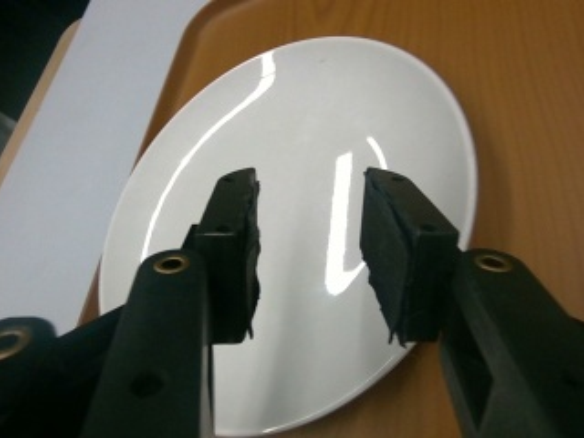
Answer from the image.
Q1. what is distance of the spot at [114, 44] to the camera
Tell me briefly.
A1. Roughly 41.7 cm from the viewpoint.

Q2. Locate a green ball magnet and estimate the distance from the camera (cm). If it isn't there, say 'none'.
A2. none

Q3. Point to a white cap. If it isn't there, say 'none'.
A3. none

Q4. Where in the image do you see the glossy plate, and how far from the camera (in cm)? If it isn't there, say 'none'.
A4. [300, 137], 21.4 cm

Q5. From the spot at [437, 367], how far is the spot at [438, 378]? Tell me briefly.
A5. About 0.4 cm.

